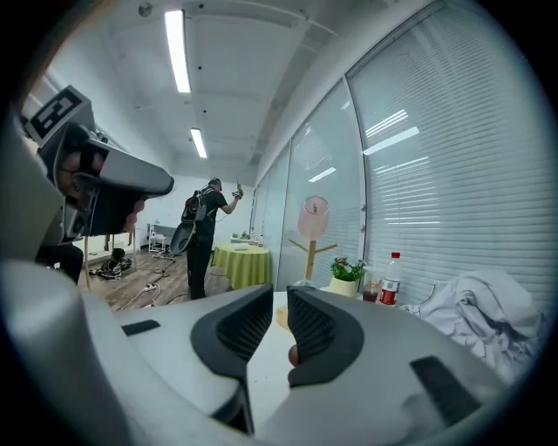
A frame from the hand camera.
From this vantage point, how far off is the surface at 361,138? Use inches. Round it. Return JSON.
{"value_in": 25}
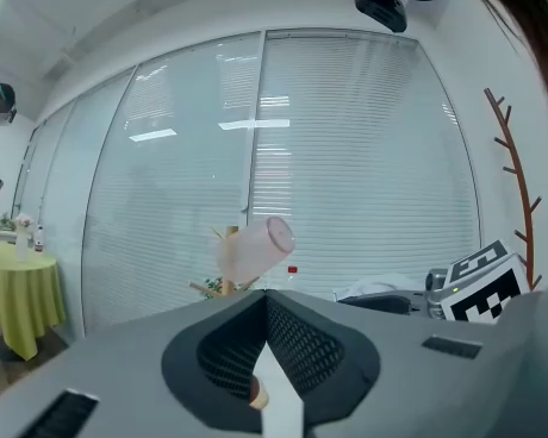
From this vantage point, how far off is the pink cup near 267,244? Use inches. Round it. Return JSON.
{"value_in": 8}
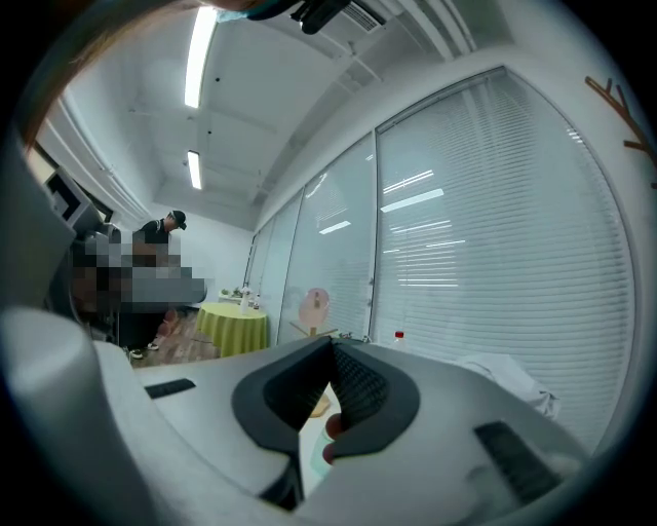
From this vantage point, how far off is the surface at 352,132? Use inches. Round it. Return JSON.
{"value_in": 46}
